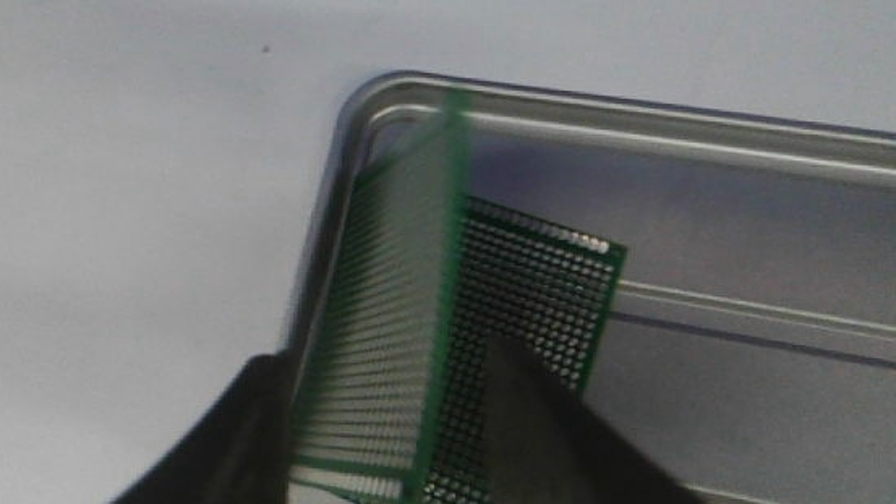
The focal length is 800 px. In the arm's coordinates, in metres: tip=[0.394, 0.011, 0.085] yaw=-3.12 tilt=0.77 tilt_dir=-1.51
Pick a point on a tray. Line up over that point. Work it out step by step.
Tray: pixel (746, 365)
Where the gripper would land: (408, 456)
Offset right in the image ≈ 0.079 m
Offset up in the image ≈ 0.018 m
Image right, in the arm's axes = (cos(yaw), sin(yaw)) = (cos(-3.12), sin(-3.12)) = (-1.000, -0.022)
Image up, in the arm's axes = (-sin(yaw), cos(yaw)) = (0.022, -1.000)
Move = offset right × image right + offset up × image up = 0.079 × (-1.000, -0.022) + 0.018 × (0.022, -1.000) = (-0.079, -0.020) m
Goal = tip + move = (0.394, 0.011) + (-0.079, -0.020) = (0.315, -0.009) m
Distance to move = √((-0.079)² + (-0.020)²) = 0.081 m
Lined up before the move (within 0.02 m)? 0.081 ≥ 0.02, so no
